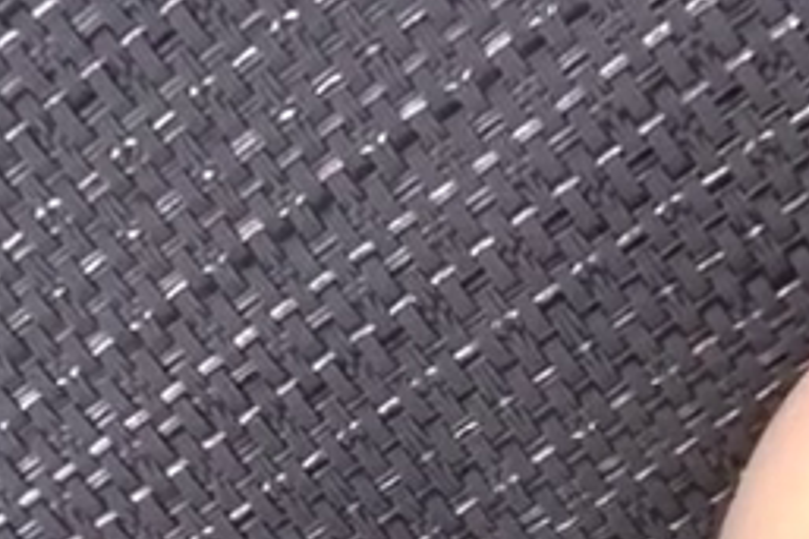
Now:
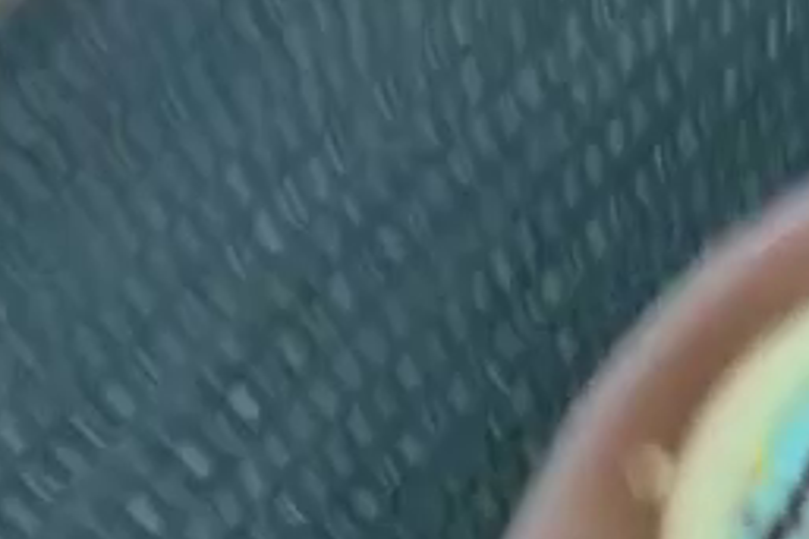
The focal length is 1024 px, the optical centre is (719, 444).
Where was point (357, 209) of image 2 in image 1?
out of view
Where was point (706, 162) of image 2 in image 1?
out of view
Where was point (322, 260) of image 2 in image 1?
out of view
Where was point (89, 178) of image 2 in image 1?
out of view
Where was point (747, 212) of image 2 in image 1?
out of view
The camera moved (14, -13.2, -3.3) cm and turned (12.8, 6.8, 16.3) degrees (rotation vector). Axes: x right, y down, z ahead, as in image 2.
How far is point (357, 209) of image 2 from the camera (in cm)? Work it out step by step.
In image 1: out of view, so can't triangulate
Depth ≈ 14.9 cm
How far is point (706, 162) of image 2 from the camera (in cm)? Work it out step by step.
In image 1: out of view, so can't triangulate
Depth ≈ 15.6 cm
